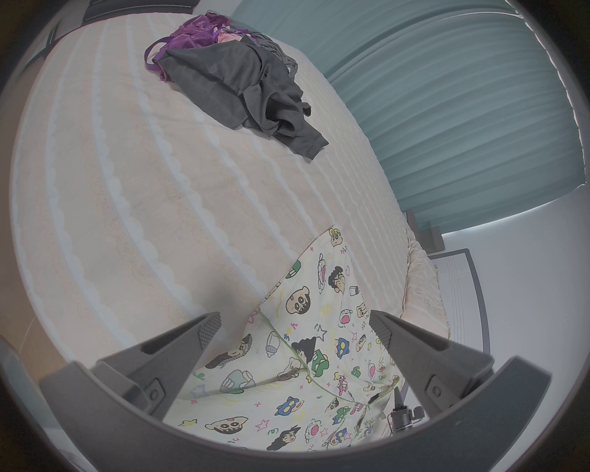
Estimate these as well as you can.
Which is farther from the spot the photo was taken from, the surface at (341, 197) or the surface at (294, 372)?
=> The surface at (341, 197).
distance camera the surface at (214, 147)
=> Approx. 8.0 in.
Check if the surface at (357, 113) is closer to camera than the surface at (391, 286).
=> No.
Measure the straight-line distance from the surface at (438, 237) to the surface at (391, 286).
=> Approx. 46.5 in.
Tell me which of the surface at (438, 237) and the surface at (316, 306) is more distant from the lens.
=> The surface at (438, 237).
